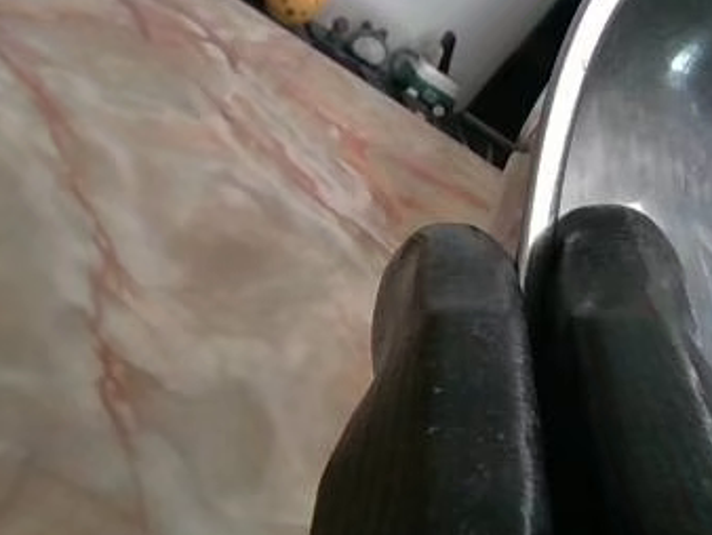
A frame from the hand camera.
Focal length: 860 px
- Which of these is closer to the viewer: the point at (569, 226) or the point at (209, 276)?
(1) the point at (569, 226)
(2) the point at (209, 276)
- (1) the point at (569, 226)
